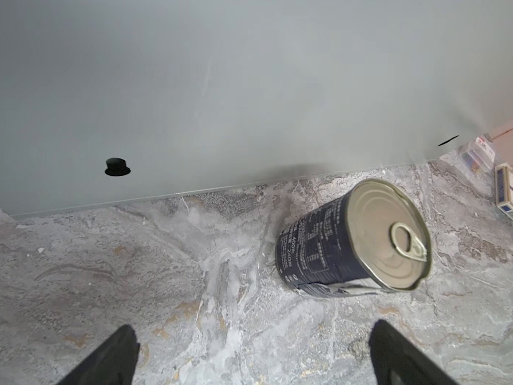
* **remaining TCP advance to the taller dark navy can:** 6.6 centimetres
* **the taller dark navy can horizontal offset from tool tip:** right: 6.5 centimetres
